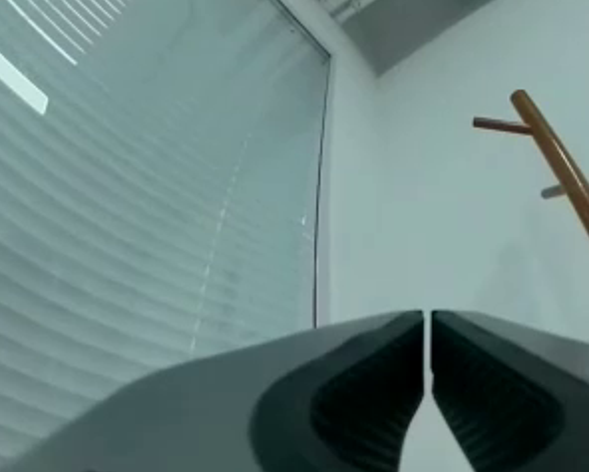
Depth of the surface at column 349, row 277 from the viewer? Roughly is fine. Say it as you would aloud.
Fifty-one centimetres
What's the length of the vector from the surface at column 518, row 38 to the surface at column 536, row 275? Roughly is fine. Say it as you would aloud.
Seventy-six centimetres
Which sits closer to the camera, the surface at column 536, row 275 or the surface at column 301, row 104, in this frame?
The surface at column 536, row 275
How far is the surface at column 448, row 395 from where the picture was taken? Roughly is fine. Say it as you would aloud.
Nine centimetres
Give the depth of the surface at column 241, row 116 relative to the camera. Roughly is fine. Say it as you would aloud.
Fifty centimetres
